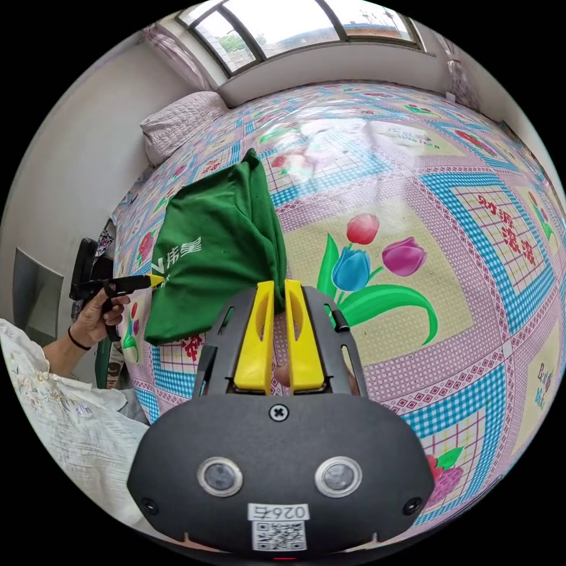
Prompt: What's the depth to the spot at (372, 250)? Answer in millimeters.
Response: 205 millimeters

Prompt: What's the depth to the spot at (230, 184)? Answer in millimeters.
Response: 361 millimeters

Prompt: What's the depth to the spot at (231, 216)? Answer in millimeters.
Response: 292 millimeters

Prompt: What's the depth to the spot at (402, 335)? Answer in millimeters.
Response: 158 millimeters

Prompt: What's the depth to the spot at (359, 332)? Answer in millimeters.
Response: 179 millimeters

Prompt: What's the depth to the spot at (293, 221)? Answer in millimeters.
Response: 276 millimeters

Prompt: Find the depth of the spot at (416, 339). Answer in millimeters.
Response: 149 millimeters

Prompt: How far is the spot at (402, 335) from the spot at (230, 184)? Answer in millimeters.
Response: 465 millimeters

